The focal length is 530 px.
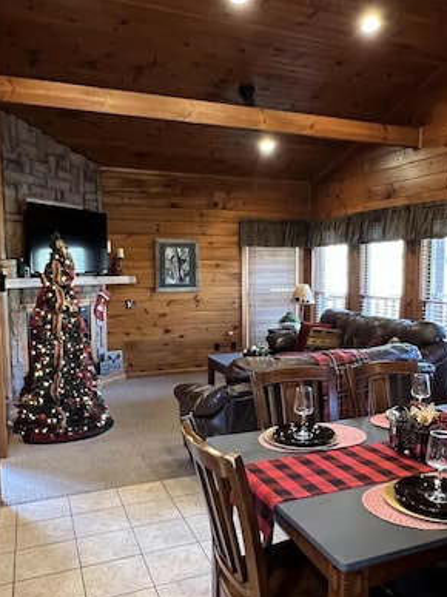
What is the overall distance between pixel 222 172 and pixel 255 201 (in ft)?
2.15

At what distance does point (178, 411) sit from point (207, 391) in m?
2.00

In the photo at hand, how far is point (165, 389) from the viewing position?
21.5 feet

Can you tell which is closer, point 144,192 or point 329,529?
point 329,529

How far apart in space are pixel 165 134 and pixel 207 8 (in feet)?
6.71

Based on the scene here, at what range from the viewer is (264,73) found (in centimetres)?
550

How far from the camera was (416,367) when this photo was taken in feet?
8.35

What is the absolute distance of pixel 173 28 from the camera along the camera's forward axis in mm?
4853

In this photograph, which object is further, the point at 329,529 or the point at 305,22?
the point at 305,22

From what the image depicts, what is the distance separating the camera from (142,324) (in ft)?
24.4

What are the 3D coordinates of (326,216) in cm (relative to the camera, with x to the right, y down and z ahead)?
(150, -114, 757)

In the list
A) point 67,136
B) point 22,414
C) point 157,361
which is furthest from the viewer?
point 157,361

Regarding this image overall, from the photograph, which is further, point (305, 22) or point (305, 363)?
point (305, 22)

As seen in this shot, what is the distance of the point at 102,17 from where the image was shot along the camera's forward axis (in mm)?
4684

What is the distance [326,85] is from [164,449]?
4.10m

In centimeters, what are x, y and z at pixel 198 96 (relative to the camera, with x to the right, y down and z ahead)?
(-24, -211, 575)

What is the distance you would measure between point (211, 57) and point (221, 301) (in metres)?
3.50

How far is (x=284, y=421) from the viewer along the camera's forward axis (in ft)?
8.11

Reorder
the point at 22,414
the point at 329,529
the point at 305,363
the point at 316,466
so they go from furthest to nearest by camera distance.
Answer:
the point at 22,414 > the point at 305,363 > the point at 316,466 > the point at 329,529

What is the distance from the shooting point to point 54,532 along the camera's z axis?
3010mm

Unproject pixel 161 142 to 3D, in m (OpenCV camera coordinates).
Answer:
(-0.74, -1.89, 6.70)

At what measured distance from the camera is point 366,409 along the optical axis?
9.21 ft

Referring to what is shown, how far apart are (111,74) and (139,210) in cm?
220
